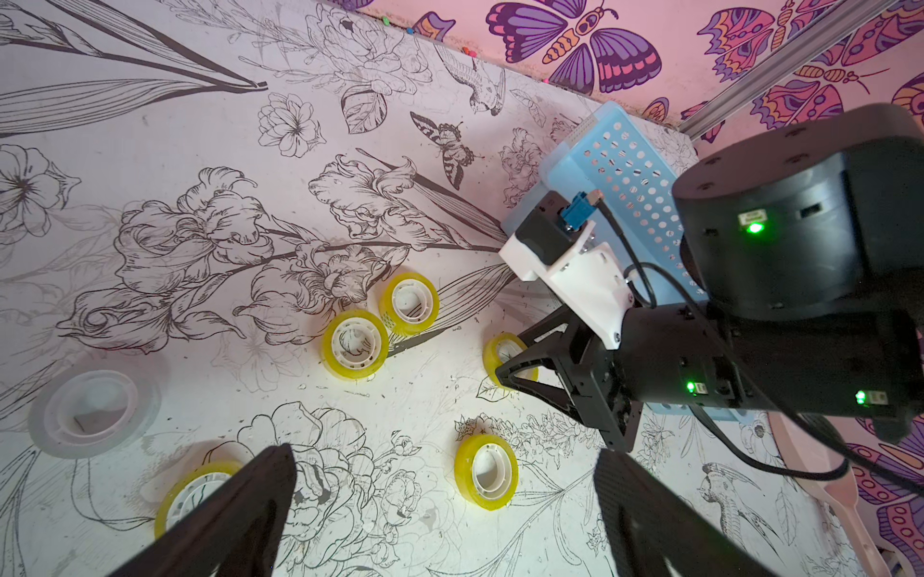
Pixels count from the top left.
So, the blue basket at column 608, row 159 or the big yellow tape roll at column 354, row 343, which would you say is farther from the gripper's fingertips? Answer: blue basket
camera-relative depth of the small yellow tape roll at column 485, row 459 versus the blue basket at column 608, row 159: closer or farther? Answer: closer
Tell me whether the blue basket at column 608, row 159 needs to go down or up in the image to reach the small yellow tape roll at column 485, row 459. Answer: down
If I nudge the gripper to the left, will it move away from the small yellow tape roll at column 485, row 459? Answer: Yep.
